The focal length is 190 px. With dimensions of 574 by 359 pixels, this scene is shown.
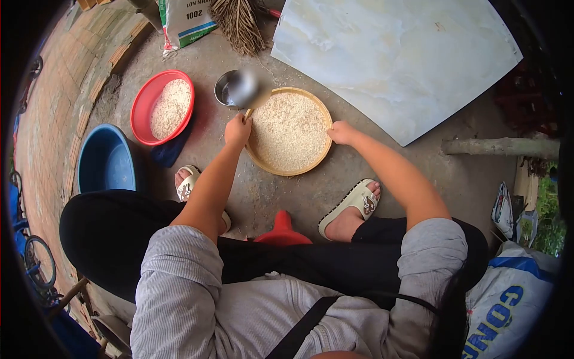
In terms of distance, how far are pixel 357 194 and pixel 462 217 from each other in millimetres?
799

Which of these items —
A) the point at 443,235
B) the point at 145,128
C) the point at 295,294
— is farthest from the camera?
the point at 145,128

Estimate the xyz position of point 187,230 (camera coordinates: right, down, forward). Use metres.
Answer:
(-0.137, 0.068, 0.208)

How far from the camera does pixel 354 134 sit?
408mm

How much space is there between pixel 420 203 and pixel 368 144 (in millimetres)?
179

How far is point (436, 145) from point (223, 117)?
866 millimetres

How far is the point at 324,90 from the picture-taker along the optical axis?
1.875ft

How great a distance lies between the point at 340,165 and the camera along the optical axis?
0.603 meters

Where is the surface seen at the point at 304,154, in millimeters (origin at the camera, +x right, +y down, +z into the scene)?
(40, -70, 548)

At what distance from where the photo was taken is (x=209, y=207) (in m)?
0.279

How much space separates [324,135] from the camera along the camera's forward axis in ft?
1.793

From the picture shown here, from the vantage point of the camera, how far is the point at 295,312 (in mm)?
191

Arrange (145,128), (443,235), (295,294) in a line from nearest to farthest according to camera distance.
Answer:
1. (443,235)
2. (295,294)
3. (145,128)

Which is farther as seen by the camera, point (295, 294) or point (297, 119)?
point (297, 119)

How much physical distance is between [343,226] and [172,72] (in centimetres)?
74.1

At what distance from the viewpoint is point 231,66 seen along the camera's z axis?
1.752 feet

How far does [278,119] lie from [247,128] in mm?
107

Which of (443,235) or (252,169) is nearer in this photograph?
(443,235)

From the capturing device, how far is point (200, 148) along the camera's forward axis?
1.820 feet

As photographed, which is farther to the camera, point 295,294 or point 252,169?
point 252,169

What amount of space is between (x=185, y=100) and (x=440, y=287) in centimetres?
72.5

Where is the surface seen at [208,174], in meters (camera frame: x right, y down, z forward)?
(-0.150, -0.007, 0.314)

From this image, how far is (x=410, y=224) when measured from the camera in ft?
0.777
